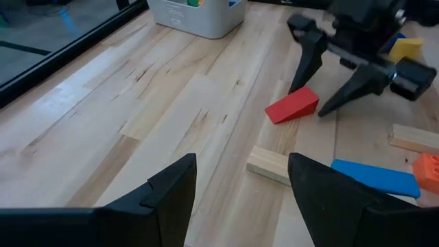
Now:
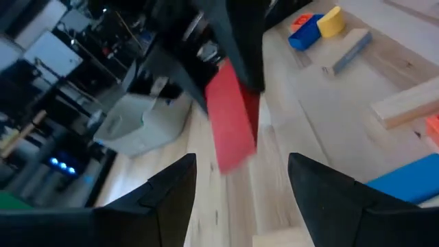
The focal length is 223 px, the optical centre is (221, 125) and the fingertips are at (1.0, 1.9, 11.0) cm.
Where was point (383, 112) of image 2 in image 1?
[397, 133]
